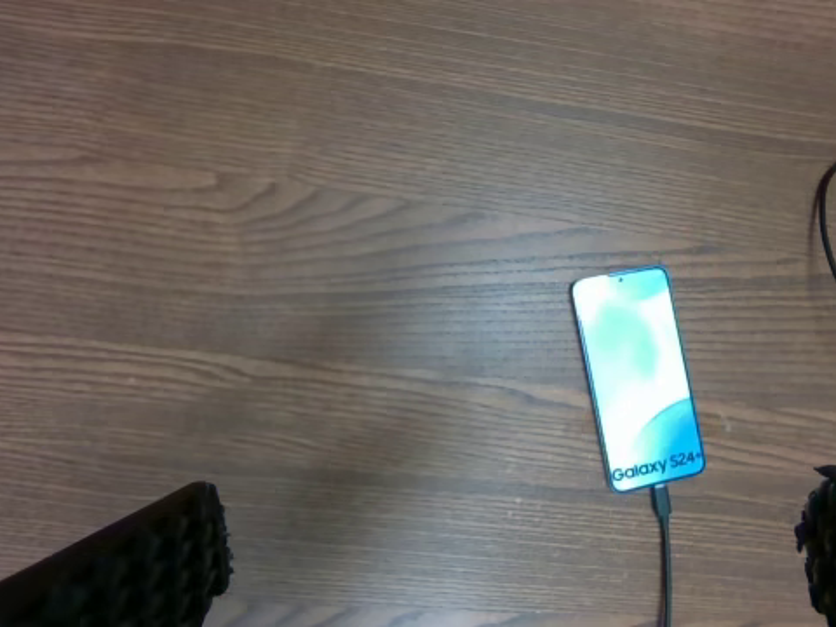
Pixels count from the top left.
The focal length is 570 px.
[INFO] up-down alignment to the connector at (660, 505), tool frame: down 24 centimetres
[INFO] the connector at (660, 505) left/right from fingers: right 12 centimetres
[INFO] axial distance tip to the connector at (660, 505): 24 centimetres
